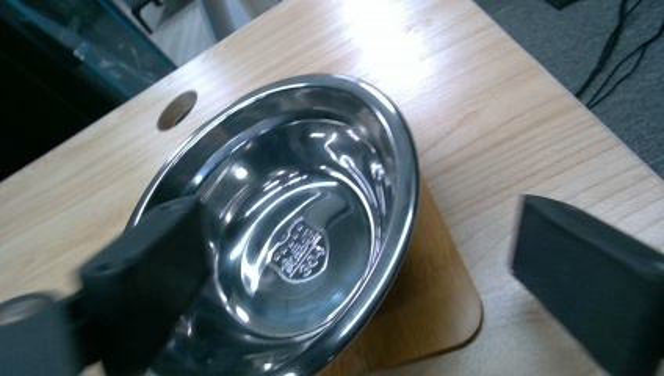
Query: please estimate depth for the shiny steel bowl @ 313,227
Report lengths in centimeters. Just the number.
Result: 15.7
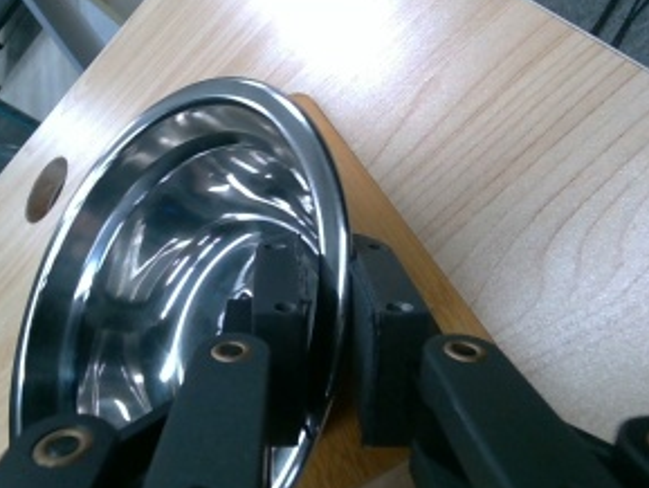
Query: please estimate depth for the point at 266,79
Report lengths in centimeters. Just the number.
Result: 21.7
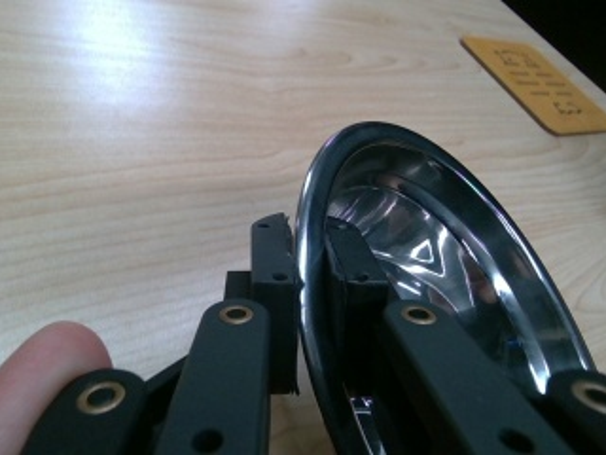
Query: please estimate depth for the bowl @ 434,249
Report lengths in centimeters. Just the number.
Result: 17.7
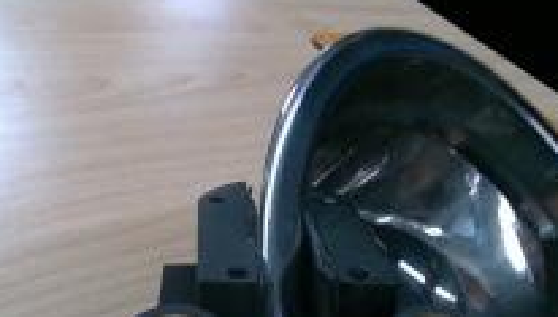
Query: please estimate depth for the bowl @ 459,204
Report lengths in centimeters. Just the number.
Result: 18.2
